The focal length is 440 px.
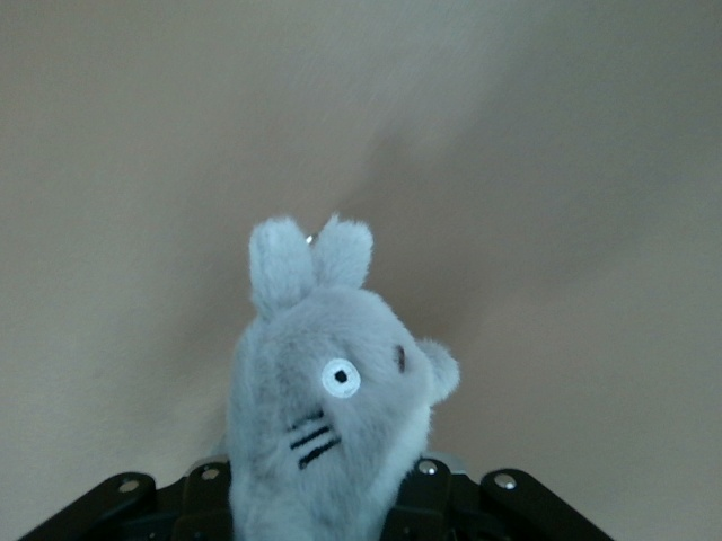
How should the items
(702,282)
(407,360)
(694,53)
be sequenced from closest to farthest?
(407,360) < (694,53) < (702,282)

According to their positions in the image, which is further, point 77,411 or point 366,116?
point 77,411

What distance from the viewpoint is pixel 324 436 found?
10.3cm

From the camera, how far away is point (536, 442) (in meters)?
0.231

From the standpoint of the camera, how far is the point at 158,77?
192 mm

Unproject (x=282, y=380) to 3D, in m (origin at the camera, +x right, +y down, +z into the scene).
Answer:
(-0.020, 0.027, 0.107)

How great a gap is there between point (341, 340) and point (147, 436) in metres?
0.179

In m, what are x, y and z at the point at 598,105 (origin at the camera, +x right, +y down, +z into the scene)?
(0.103, -0.073, 0.190)

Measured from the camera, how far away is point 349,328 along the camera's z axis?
4.57 inches

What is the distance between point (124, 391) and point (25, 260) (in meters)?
0.081

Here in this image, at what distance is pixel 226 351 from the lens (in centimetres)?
22.2

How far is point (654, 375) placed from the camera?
0.723 ft

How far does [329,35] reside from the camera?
0.186 meters

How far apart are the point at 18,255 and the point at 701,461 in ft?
1.206

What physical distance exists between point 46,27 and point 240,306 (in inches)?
5.82

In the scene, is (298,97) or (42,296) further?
(42,296)

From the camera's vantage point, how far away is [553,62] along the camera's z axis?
0.186 metres
